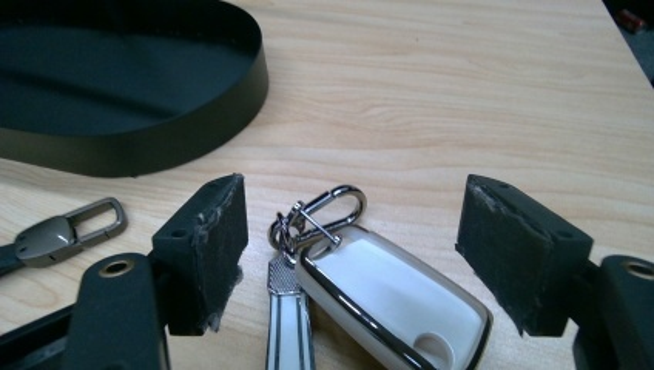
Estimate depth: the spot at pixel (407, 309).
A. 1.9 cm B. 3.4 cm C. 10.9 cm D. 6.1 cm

C. 10.9 cm

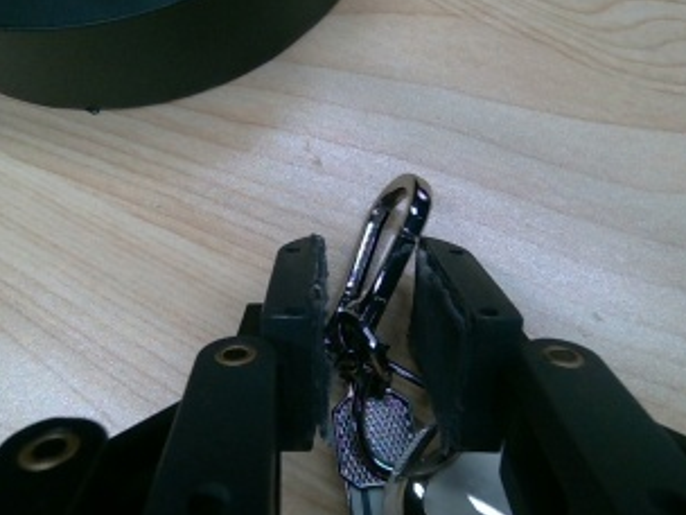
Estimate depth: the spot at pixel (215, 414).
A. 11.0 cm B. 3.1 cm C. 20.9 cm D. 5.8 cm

D. 5.8 cm

